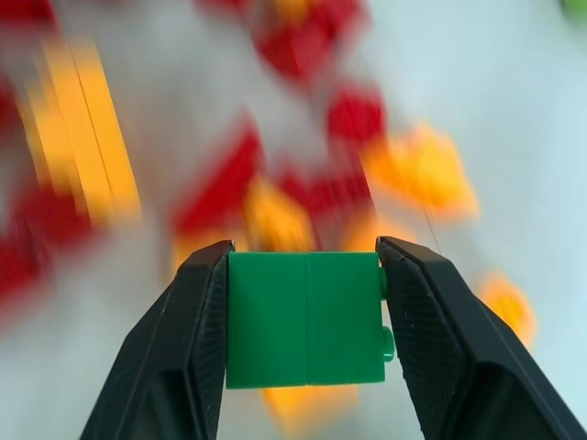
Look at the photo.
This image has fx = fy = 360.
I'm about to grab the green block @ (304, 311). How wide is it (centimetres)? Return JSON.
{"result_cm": 3.8}

